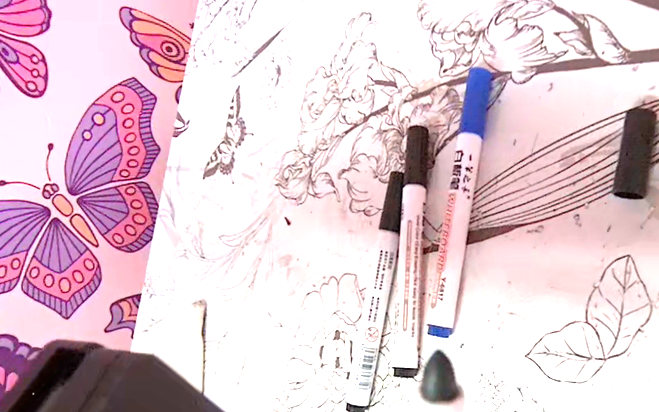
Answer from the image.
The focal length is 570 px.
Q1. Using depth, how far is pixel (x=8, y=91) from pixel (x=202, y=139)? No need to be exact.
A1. Best guess: 8 inches.

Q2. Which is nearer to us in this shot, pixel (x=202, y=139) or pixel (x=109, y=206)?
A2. Pixel (x=202, y=139), I think.

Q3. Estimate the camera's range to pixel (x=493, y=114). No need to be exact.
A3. That's 12 inches.

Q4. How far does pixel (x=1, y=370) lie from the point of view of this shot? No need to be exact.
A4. It's about 26 inches away.

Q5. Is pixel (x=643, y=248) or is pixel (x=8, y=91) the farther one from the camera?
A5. Pixel (x=8, y=91) is further away.

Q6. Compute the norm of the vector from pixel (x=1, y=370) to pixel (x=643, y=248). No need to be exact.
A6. That's roughly 26 inches.

